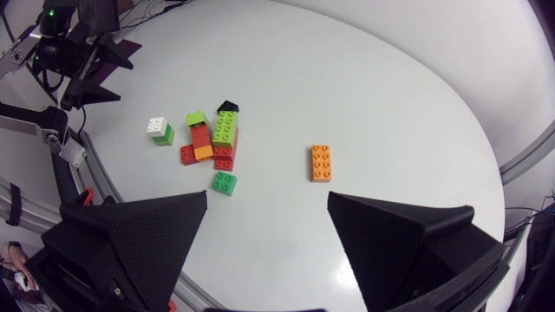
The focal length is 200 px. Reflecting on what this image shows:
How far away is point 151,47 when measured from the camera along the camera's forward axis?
563 millimetres

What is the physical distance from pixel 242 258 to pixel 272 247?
0.168 ft

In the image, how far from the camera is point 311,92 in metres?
0.424

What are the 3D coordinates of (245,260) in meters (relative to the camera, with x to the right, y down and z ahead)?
(-0.038, 0.178, 0.269)

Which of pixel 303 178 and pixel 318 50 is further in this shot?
pixel 318 50

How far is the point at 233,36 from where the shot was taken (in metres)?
0.546

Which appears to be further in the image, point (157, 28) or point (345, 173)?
point (157, 28)

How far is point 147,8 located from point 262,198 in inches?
52.56

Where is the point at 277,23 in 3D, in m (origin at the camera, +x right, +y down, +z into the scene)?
(0.027, -0.418, 0.585)

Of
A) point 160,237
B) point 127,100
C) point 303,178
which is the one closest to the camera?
point 160,237

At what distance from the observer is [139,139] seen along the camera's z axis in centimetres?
37.4

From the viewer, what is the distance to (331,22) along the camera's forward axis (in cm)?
60.0

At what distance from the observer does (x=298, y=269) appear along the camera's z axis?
0.260m

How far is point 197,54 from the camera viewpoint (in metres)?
0.509

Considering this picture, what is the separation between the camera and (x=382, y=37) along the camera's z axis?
22.59 inches

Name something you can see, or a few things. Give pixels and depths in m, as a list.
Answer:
- orange brick (320, 162): 0.324 m

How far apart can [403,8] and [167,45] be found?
32.53 inches

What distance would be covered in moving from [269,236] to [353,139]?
0.785 ft
